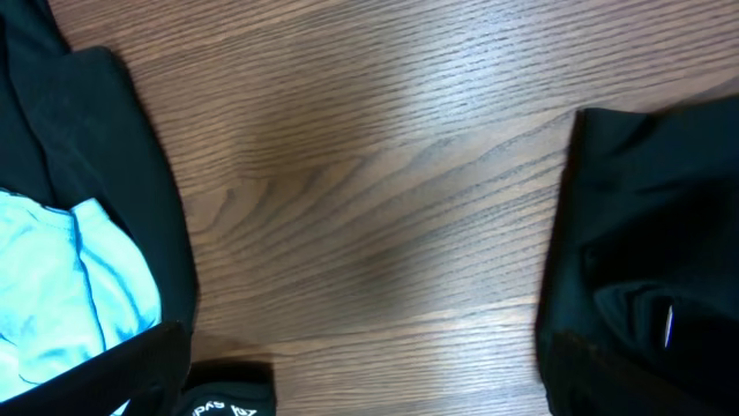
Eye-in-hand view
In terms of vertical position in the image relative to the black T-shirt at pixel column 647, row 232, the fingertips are further down.
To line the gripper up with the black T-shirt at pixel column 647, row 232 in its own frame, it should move 173 millimeters to the right and 43 millimeters down.
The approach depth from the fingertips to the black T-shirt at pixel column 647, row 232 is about 131 millimeters.
